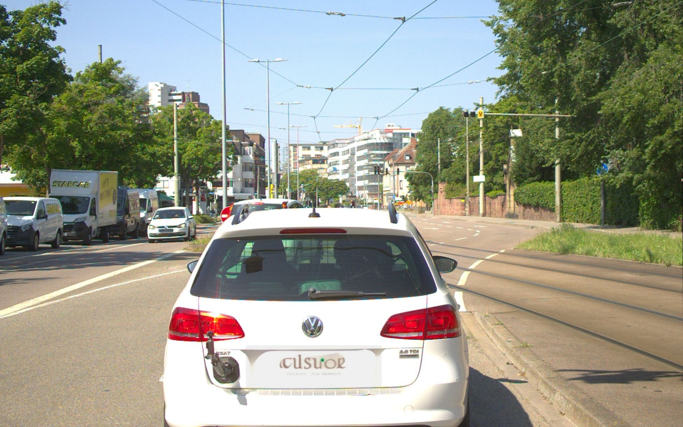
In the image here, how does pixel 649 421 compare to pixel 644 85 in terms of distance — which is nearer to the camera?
pixel 649 421

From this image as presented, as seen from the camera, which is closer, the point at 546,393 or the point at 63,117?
the point at 546,393

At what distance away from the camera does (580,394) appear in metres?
8.97

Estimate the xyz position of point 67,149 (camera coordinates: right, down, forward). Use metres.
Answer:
(-13.07, -2.82, 58.55)

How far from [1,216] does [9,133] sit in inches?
521

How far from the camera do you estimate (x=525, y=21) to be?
5179 cm

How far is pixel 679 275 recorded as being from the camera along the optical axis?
77.5 feet

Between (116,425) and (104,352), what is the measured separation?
4.18 meters

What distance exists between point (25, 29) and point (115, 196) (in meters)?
8.36

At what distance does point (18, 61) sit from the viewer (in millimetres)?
47770

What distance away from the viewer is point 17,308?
57.8 ft

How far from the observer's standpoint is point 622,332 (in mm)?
13186

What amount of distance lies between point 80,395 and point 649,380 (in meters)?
4.50

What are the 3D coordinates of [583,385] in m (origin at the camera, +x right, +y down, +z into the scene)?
(1.88, 1.35, 9.41)

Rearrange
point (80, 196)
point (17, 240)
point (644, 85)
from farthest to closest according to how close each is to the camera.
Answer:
point (80, 196)
point (644, 85)
point (17, 240)

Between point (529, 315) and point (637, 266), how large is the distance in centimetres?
1193

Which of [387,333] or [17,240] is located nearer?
[387,333]

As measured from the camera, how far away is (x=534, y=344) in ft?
39.6

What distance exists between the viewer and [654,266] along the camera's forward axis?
26141 millimetres

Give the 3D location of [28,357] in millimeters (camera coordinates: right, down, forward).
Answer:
(-3098, 1465, 12163)

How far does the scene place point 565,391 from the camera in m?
9.04

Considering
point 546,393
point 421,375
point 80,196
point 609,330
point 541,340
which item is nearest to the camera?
point 421,375

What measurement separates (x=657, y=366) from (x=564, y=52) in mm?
42184
